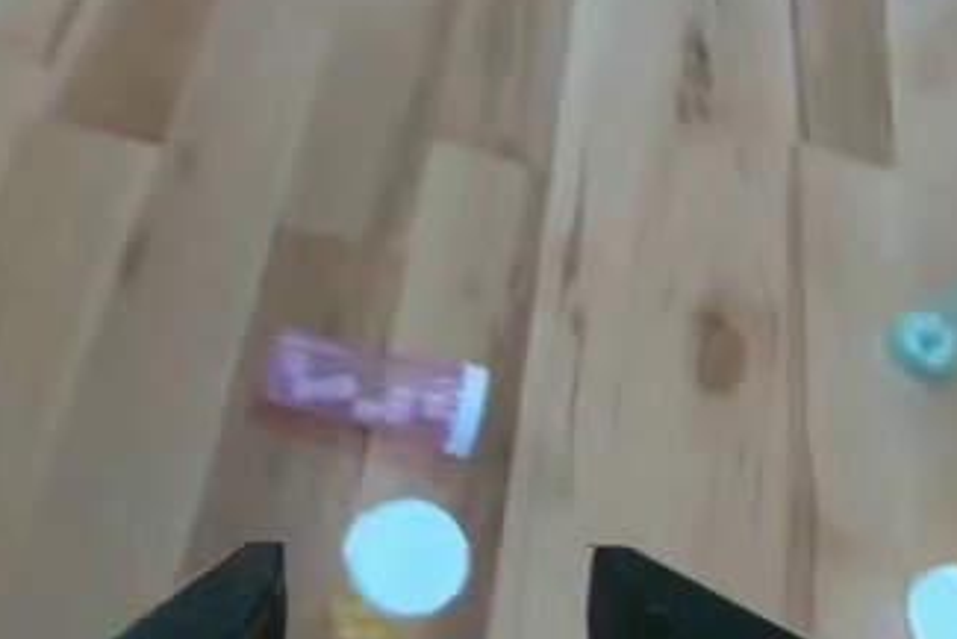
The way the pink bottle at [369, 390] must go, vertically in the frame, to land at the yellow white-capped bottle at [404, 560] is down.
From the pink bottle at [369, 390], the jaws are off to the right as seen in the photo.
